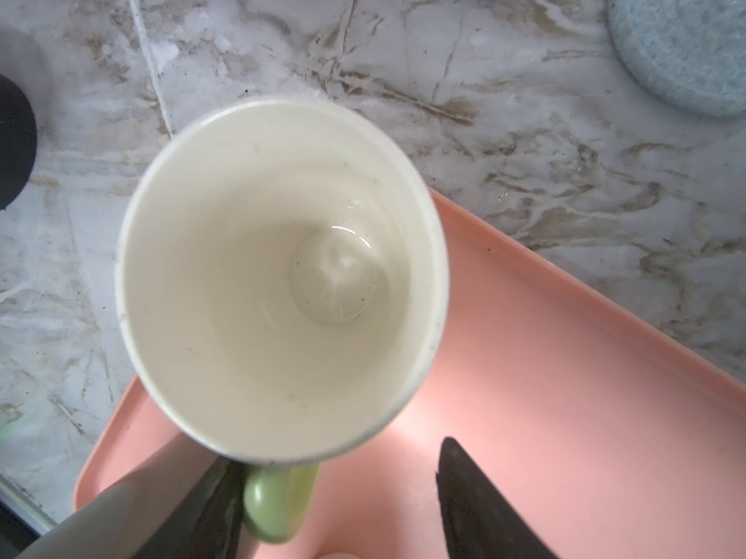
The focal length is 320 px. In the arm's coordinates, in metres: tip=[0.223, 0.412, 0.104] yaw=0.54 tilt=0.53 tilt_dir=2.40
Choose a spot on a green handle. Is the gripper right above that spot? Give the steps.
Green handle: at (264, 503)
Spot straight below the gripper: (365, 377)
Gap right in the picture ≈ -0.017 m
Gap up in the picture ≈ -0.006 m
Picture right, in the arm's axes = (cos(yaw), sin(yaw)) = (cos(0.54), sin(0.54)) = (0.858, 0.514)
Picture up, in the arm's axes = (-sin(yaw), cos(yaw)) = (-0.514, 0.858)
Move = gap right × picture right + gap up × picture up = -0.017 × (0.858, 0.514) + (-0.006) × (-0.514, 0.858) = (-0.012, -0.014) m
Target = tip + move = (0.223, 0.412) + (-0.012, -0.014) = (0.211, 0.398) m
Distance to move = √((-0.012)² + (-0.014)²) = 0.018 m
Lined up (within 0.02 m)? 0.018 < 0.02, so yes
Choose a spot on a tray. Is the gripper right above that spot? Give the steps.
Tray: at (637, 455)
Spot straight below the gripper: (365, 377)
Gap right in the picture ≈ 0.138 m
Gap up in the picture ≈ -0.033 m
Picture right, in the arm's axes = (cos(yaw), sin(yaw)) = (cos(0.54), sin(0.54)) = (0.858, 0.514)
Picture up, in the arm's axes = (-sin(yaw), cos(yaw)) = (-0.514, 0.858)
Move = gap right × picture right + gap up × picture up = 0.138 × (0.858, 0.514) + (-0.033) × (-0.514, 0.858) = (0.135, 0.043) m
Target = tip + move = (0.223, 0.412) + (0.135, 0.043) = (0.358, 0.455) m
Distance to move = √(0.135² + 0.043²) = 0.142 m
Lined up (within 0.02 m)? 0.142 ≥ 0.02, so no
